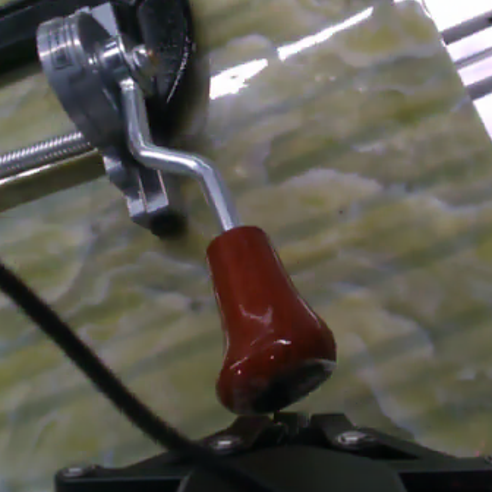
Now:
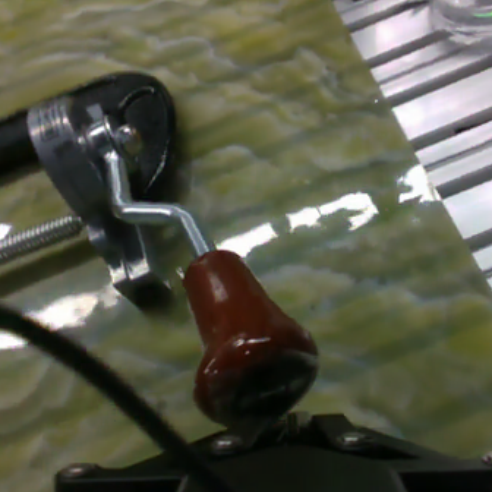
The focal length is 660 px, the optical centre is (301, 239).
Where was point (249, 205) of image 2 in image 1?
[273, 104]
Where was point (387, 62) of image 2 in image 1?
out of view
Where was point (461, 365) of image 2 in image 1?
[486, 272]
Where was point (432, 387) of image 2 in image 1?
[457, 293]
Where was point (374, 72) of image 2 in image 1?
out of view
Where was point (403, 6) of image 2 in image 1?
out of view
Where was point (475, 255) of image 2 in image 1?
out of view
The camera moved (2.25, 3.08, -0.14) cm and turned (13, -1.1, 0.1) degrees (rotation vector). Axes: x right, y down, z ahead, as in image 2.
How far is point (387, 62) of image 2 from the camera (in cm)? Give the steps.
Match in image 1: out of view, so can't triangulate
Estimated depth ~ 45.2 cm
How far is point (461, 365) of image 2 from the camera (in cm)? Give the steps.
Match in image 1: (486, 272)
Lens distortion: small
Corrected for the turn = (486, 272) rotated by (-13, 1.1, -0.1) degrees = (507, 427)
Disparity in y = 427 - 365 = 62 px
Pixels from centre = 427 - 239 = 188 px
Depth = (focal length * move down - pixels from centre * move ahead) / disparity = (660 * 3.08 - 188 * (-0.14)) / 62 = (2032.8 - (-26.32)) / 62 = 2059.12 / 62 = 33.2 cm
